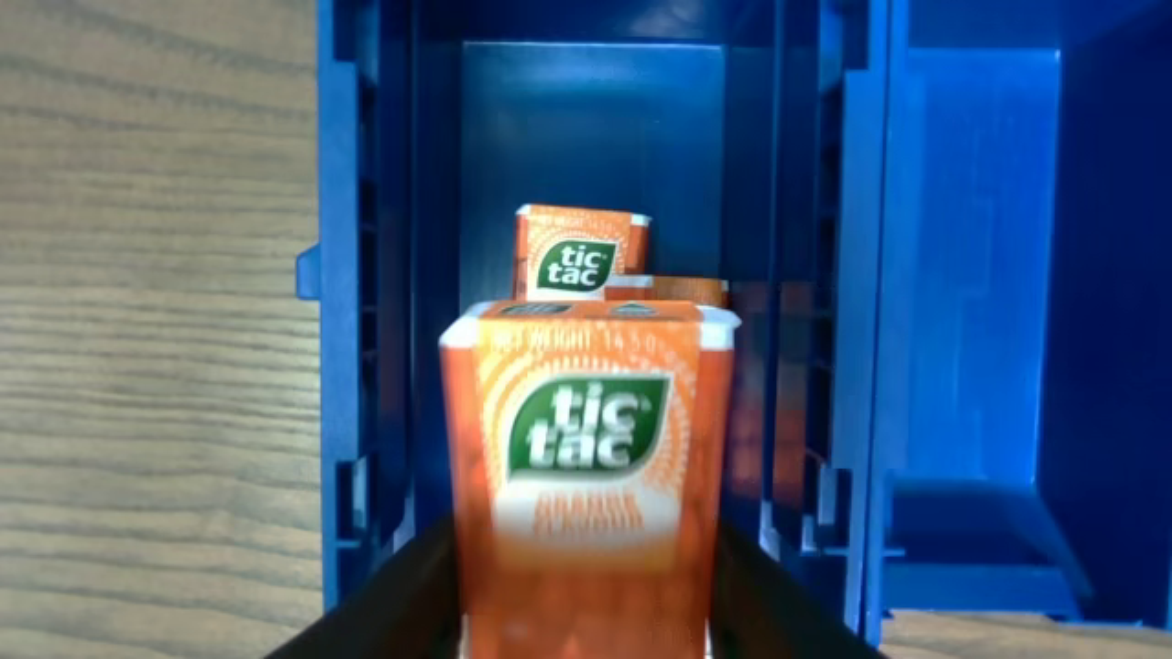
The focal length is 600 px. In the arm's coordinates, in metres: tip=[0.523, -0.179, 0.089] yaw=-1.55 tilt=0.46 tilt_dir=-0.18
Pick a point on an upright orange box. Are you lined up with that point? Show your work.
Upright orange box: at (590, 440)
Where the gripper would land: (574, 550)
Gap right in the image ≈ 0.001 m
Gap up in the image ≈ 0.022 m
Image right, in the arm's axes = (cos(yaw), sin(yaw)) = (cos(-1.55), sin(-1.55)) = (0.021, -1.000)
Image up, in the arm's axes = (-sin(yaw), cos(yaw)) = (1.000, 0.021)
Move = gap right × image right + gap up × image up = 0.001 × (0.021, -1.000) + 0.022 × (1.000, 0.021) = (0.022, -0.001) m
New position = tip + move = (0.523, -0.179) + (0.022, -0.001) = (0.545, -0.180) m
Distance to move = √(0.022² + (-0.001)²) = 0.022 m
Lined up (within 0.02 m)? 0.022 ≥ 0.02, so no
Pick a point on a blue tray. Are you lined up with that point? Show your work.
Blue tray: at (367, 275)
Where the gripper would land: (574, 550)
Gap right in the image ≈ -0.038 m
Gap up in the image ≈ 0.046 m
Image right, in the arm's axes = (cos(yaw), sin(yaw)) = (cos(-1.55), sin(-1.55)) = (0.021, -1.000)
Image up, in the arm's axes = (-sin(yaw), cos(yaw)) = (1.000, 0.021)
Move = gap right × image right + gap up × image up = -0.038 × (0.021, -1.000) + 0.046 × (1.000, 0.021) = (0.045, 0.039) m
New position = tip + move = (0.523, -0.179) + (0.045, 0.039) = (0.568, -0.140) m
Distance to move = √(0.045² + 0.039²) = 0.060 m
Lined up (within 0.02 m)? 0.060 ≥ 0.02, so no
